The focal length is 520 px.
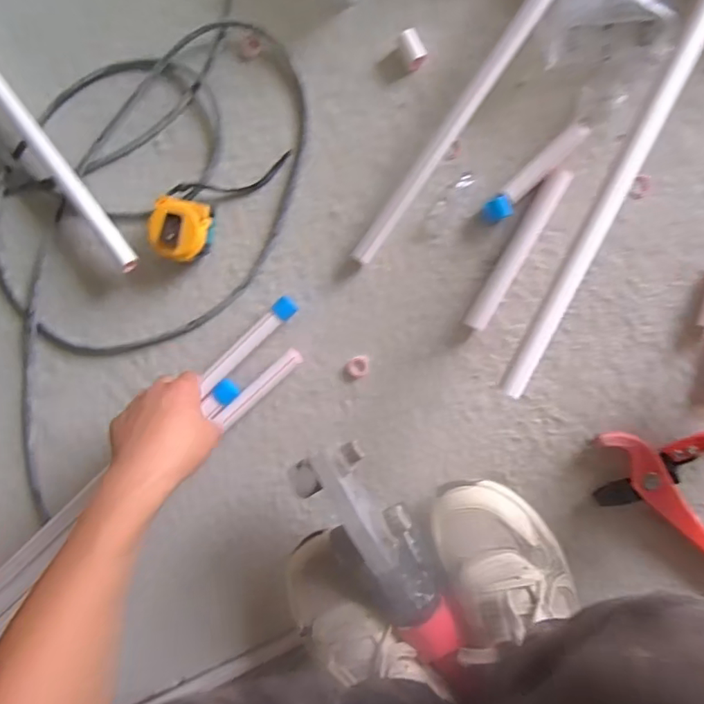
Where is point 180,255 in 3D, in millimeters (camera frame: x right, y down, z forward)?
(-182, -102, 542)

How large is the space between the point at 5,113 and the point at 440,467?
0.631 m

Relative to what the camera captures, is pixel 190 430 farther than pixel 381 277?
No

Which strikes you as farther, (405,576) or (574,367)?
(574,367)

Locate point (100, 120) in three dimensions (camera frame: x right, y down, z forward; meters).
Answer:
(-0.282, -0.260, 0.567)

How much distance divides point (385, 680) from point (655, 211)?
50.8 centimetres

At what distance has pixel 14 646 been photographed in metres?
0.336

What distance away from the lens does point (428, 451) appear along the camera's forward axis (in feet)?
1.839

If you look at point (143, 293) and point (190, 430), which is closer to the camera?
point (190, 430)

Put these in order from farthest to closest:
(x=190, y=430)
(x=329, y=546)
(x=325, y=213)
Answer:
1. (x=325, y=213)
2. (x=329, y=546)
3. (x=190, y=430)

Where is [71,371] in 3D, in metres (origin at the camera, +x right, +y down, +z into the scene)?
(-0.330, 0.023, 0.599)

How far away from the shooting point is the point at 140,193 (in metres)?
0.577

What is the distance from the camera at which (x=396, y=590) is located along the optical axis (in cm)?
48.1

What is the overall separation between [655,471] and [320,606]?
35.8 cm

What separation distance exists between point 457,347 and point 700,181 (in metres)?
0.283

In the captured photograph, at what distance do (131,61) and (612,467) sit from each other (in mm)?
667

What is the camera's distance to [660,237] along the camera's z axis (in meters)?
0.522

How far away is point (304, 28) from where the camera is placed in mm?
543

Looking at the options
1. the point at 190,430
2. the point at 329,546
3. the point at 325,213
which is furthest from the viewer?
the point at 325,213

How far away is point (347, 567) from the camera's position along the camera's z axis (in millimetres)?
498

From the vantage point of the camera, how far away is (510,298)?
0.539 metres

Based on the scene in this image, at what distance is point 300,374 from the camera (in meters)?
0.572

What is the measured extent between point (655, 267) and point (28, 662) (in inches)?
24.31
